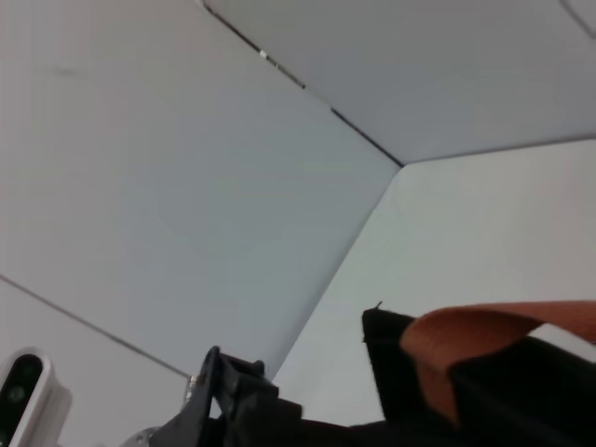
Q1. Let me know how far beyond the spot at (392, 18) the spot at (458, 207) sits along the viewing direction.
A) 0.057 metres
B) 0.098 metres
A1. B) 0.098 metres

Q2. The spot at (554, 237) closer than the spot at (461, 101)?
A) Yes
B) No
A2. A) Yes

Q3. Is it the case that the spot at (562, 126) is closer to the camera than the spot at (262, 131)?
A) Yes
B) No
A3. A) Yes

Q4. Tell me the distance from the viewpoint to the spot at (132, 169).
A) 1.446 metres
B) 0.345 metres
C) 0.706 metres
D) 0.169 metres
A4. C) 0.706 metres

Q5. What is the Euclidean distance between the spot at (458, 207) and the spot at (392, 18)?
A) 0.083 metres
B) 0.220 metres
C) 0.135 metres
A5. B) 0.220 metres

